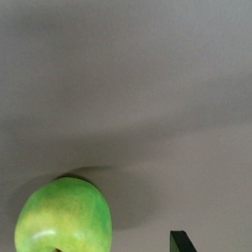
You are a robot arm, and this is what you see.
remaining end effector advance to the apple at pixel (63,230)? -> 6.1 centimetres
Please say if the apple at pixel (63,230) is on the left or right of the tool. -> left
